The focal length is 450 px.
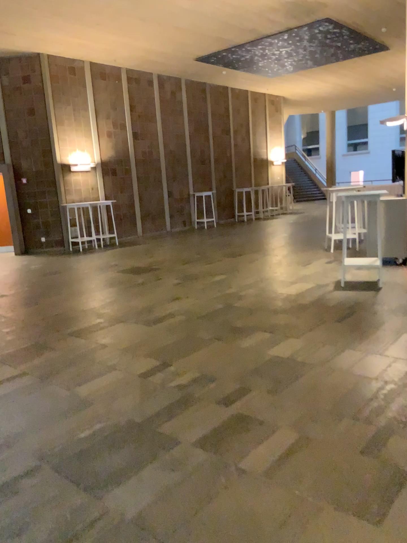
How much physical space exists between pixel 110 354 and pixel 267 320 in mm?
1626

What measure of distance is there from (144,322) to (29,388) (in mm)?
1577

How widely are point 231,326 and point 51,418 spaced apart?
6.73ft

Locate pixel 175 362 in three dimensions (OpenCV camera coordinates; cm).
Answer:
(-22, 80, 370)

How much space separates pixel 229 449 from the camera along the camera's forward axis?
2.48 m

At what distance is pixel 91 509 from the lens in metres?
2.09

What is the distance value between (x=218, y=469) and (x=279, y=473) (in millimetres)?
312

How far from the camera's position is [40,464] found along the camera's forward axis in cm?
244

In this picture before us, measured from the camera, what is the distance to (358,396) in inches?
116

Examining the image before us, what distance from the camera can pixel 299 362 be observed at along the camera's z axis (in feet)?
11.6

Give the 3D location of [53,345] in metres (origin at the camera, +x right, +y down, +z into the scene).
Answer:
(-1.43, 0.77, 4.31)

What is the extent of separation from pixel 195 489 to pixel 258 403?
908mm

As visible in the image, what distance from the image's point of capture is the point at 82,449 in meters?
2.55

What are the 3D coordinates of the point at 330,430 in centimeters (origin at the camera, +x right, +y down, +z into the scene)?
(73, 95, 258)

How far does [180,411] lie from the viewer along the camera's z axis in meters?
2.92

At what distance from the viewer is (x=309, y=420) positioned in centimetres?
271

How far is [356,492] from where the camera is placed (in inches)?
81.7
